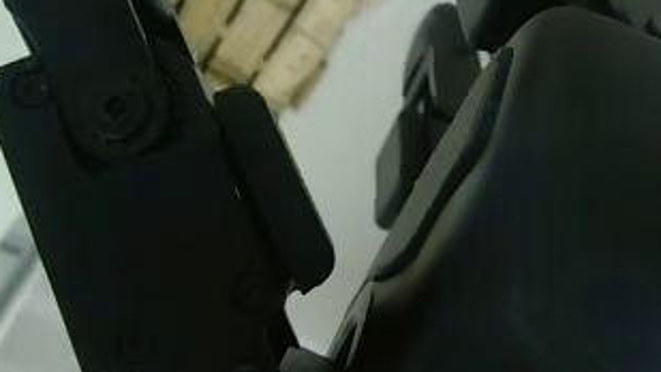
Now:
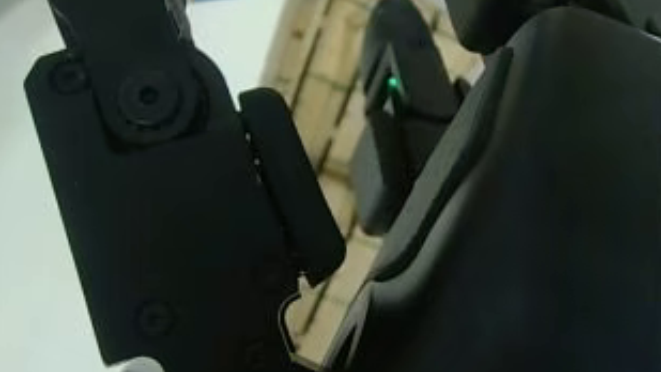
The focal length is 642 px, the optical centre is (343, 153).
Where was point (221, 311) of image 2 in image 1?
on the gripper
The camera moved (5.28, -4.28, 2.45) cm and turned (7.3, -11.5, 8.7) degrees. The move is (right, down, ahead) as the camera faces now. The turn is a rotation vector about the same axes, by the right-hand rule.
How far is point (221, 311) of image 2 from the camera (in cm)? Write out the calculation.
In image 1: it moves with the camera, so can't triangulate
Depth ~ 7.2 cm
